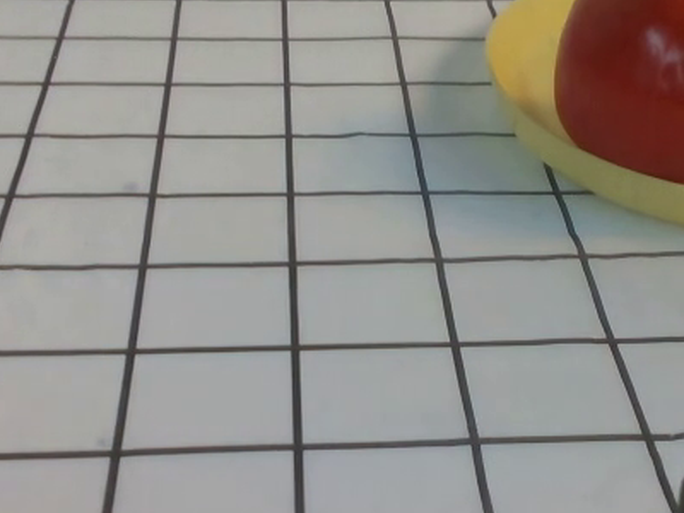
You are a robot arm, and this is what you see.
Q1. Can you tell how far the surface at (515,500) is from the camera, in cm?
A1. About 25.9 cm.

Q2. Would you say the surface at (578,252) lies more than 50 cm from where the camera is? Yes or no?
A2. No.

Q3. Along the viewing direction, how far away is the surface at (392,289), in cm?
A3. Approximately 32.4 cm.

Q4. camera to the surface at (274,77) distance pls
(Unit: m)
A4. I'd estimate 0.432 m.

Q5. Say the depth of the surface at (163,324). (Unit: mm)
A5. Maybe 312 mm.

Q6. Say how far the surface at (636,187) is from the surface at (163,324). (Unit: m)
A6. roughly 0.161 m

